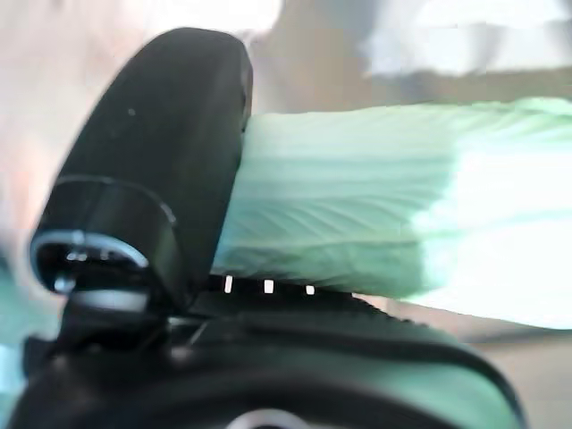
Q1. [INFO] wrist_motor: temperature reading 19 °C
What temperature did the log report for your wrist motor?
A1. 19 °C

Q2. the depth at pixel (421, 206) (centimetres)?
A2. 8.1 centimeters.

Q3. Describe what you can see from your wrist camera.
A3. A black gripper fills the left and bottom of the view, and a pale green, veined, leaf-like object stretches out to the right beside it. Bright light washes out part of that object, and the background is blurry with pale and brownish tones.

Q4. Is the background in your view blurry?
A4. Yes, the background is out of focus.

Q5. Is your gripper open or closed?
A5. It looks open.

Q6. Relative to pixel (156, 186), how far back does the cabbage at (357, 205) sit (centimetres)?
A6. 3.1 centimeters.

